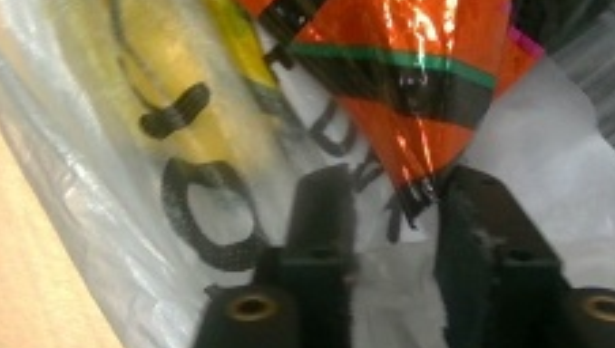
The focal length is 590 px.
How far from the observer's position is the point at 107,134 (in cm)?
13.2

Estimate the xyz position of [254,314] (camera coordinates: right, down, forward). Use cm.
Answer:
(-0.6, 1.7, 7.2)

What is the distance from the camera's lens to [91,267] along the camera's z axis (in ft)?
0.41

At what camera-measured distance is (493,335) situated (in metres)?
0.08

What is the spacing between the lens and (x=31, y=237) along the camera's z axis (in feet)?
0.46

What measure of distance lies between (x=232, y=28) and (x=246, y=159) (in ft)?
0.09

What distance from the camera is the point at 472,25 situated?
3.70 inches

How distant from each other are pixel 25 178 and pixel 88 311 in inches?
1.33

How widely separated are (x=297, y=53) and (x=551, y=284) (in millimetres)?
57

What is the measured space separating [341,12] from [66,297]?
89 millimetres

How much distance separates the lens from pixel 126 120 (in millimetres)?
132

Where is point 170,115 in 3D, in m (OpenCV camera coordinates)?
(-0.029, -0.012, 0.129)

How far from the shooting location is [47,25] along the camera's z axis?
0.466ft

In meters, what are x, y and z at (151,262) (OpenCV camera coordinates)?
(-0.031, 0.017, 0.118)

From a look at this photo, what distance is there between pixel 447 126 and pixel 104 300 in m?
0.08

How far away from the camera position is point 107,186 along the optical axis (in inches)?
5.00

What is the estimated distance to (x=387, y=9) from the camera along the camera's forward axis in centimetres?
9.4

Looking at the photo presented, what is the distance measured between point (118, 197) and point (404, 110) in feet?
0.21
